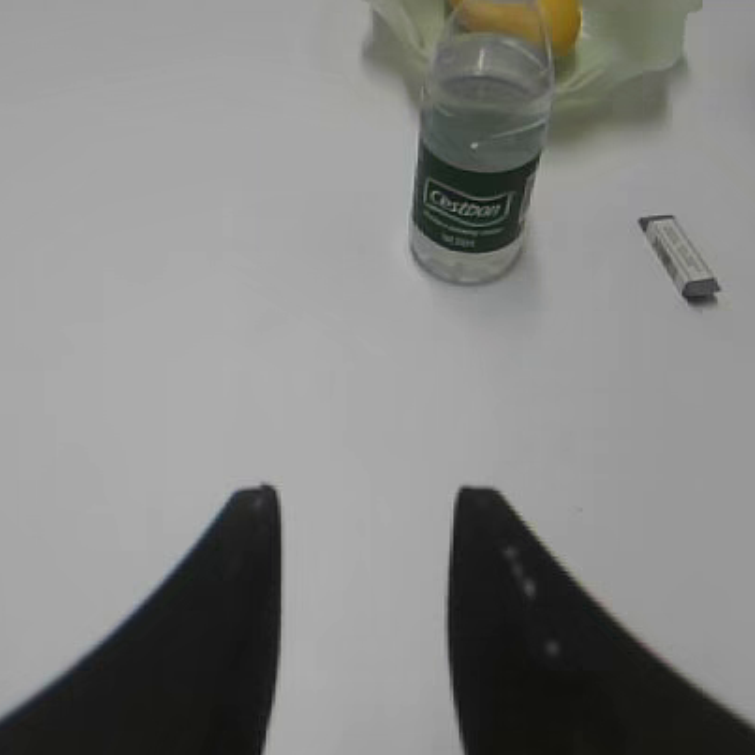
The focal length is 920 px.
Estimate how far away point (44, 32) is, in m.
0.618
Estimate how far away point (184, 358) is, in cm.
43.9
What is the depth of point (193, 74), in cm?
59.3
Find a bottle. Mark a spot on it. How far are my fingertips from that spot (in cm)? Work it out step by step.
Where the fingertips would meet: pixel (363, 582), depth ≈ 12.0 cm
Bottle: pixel (489, 83), depth ≈ 39.2 cm
Ahead = object depth - fingertip depth = 39.2 - 12.0 = 27.2 cm
Right of the fingertips ≈ 6.0 cm
Down from the fingertips ≈ -13.2 cm
Straight-line distance = sqrt(ahead^2 + right^2 + down^2) = sqrt(27.2^2 + 6.0^2 + (-13.2)^2) = 30.8 cm
